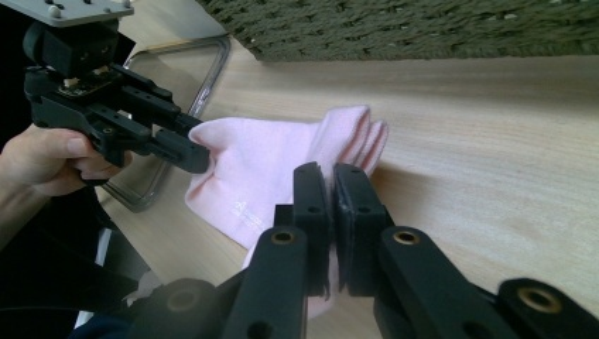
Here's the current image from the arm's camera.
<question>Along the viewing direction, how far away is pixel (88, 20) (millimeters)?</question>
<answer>203 millimeters</answer>
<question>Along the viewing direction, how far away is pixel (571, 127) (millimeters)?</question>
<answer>117 millimeters</answer>
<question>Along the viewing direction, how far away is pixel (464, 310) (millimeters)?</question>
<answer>49 millimeters</answer>
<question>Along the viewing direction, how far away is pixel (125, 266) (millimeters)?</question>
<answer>1442 millimeters</answer>
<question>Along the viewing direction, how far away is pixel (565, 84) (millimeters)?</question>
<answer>124 millimeters</answer>
